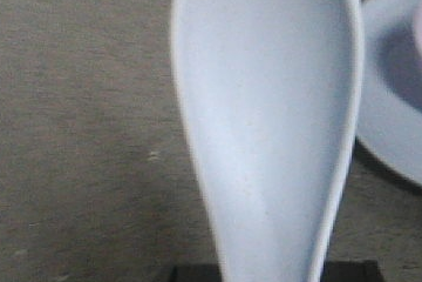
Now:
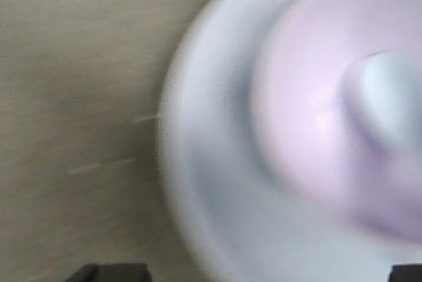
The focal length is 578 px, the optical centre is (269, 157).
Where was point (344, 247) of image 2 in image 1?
[416, 141]
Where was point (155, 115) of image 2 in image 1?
hidden
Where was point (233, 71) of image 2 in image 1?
[370, 23]
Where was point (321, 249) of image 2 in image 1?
[401, 138]
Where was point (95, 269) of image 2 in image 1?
on the gripper
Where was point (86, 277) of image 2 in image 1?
on the gripper
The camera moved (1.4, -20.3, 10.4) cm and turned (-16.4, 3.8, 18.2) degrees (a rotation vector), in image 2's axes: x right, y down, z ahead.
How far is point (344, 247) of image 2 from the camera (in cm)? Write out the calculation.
Same point in image 1: (416, 141)
Lens distortion: small
Corrected for the turn = (416, 141) rotated by (16.4, -3.8, -18.2) degrees = (344, -69)
Parallax in y = -69 - 247 = -316 px
Pixels from centre = -69 - 157 = -226 px
Depth = (focal length × move down - pixels from centre × move ahead) / parallax = (578 × (-20.3) - (-226) × 10.4) / (-316) = (-11733.4 - (-2350.4)) / (-316) = -9383 / (-316) = 29.7 cm
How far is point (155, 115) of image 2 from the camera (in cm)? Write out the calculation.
Same point in image 1: hidden, so can't triangulate
Depth by eye ≈ 33.4 cm
